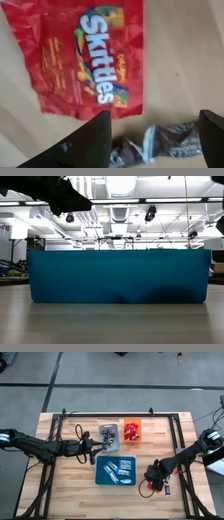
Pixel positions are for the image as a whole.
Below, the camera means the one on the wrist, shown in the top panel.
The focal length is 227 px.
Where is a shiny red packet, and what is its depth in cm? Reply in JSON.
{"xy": [81, 54], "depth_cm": 13.2}
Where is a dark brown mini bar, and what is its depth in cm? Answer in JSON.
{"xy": [160, 141], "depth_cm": 16.1}
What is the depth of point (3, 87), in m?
0.17
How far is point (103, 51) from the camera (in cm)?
13.1
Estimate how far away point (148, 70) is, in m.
0.15
